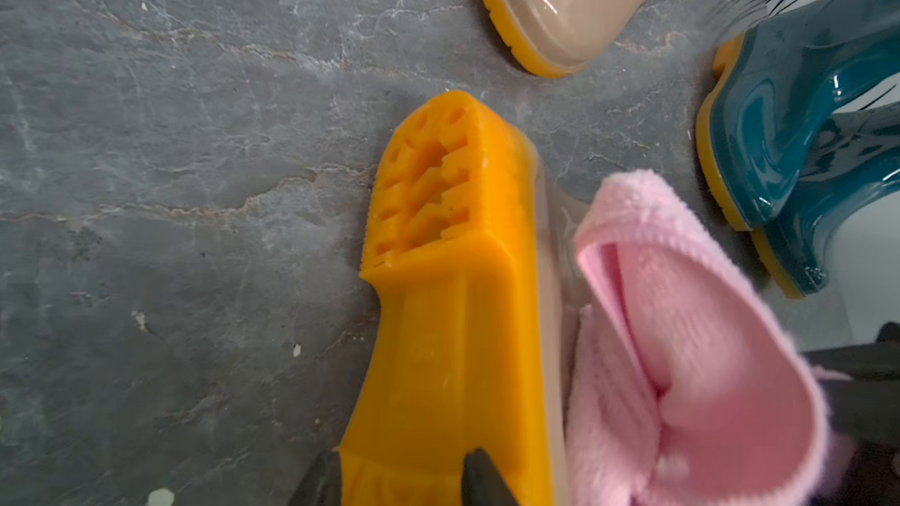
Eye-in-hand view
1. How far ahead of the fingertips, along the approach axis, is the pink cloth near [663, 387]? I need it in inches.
about 1.3 inches
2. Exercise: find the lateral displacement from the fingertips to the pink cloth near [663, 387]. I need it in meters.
0.082 meters right
